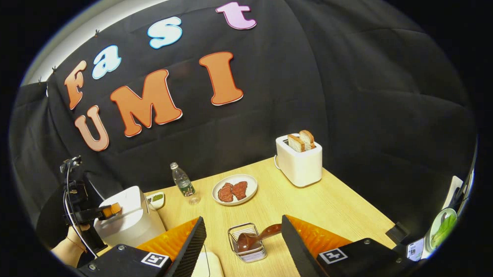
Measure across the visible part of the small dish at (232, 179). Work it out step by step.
Actual span ≈ 20.5 cm
Edges: (212, 197), (257, 182)
Apparent span = √((257 − 212)² + (197 − 182)²) = 47 px
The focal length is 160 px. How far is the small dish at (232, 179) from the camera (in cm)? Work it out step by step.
Depth = focal length × actual span / apparent span = 160 × 20.5 / 47 = 69.8 cm
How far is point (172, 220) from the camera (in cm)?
56.7
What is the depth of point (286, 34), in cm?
63.5
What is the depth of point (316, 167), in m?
0.53
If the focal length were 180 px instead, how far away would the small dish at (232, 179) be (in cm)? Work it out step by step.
Depth = focal length × actual span / apparent span = 180 × 20.5 / 47 = 78.5 cm
